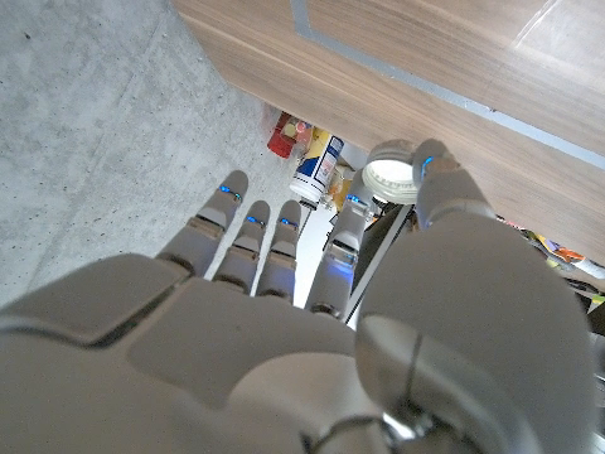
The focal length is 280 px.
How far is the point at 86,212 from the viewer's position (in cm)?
46.4

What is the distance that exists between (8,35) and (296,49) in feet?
0.95

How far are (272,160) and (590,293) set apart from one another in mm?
1336

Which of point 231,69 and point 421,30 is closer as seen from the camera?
point 421,30

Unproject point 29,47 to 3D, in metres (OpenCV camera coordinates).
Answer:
(-0.281, -0.172, 0.322)

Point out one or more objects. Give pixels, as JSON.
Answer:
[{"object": "white bottle cap", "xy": [390, 170]}]

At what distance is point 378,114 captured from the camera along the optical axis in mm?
407

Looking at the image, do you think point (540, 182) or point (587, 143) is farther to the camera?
point (540, 182)

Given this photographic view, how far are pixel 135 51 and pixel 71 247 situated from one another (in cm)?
28.9

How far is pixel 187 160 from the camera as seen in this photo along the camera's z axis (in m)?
0.63

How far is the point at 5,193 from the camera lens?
1.175ft

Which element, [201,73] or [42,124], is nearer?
[42,124]

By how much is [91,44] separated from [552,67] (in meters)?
0.49

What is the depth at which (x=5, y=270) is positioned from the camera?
1.294ft

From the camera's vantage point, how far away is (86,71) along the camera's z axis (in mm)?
380

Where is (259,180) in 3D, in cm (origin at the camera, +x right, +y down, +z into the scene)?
(-15.3, -15.3, 103.5)

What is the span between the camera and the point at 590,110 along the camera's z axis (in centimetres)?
22.3

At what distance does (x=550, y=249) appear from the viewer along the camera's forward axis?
69.4cm
